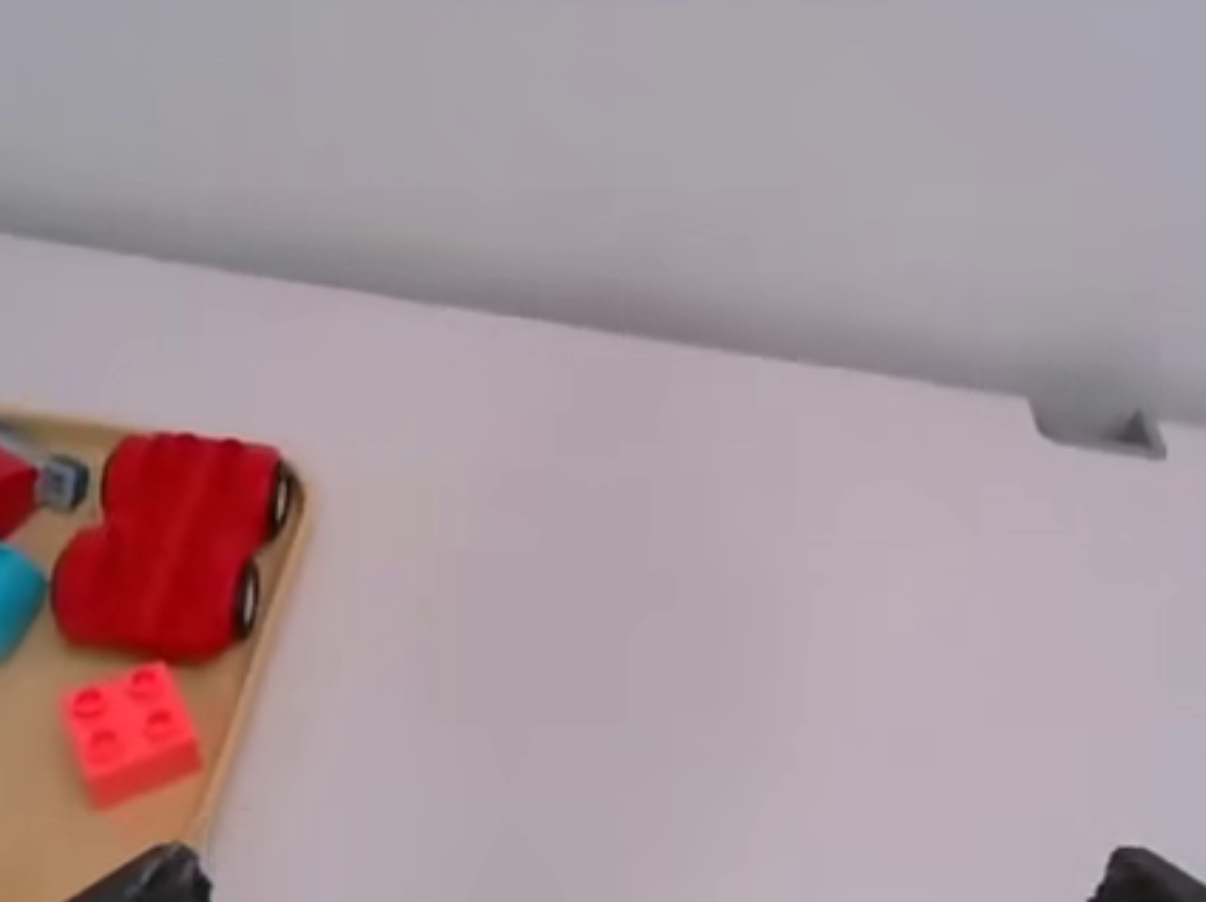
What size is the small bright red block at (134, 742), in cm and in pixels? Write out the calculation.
Real span ~ 3.7 cm
Edge pixels: (110, 677), (152, 789)
Span in the image = sqrt((152 - 110)**2 + (789 - 677)**2) = 120 px
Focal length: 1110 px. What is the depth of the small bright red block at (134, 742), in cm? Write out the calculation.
Depth = focal length * real span / span in the image = 1110 * 3.7 / 120 = 34.2 cm
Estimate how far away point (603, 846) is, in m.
0.351
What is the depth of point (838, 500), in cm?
48.2
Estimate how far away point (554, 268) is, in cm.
54.6
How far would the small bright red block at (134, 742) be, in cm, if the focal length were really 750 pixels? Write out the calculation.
Depth = focal length * real span / span in the image = 750 * 3.7 / 120 = 23.1 cm
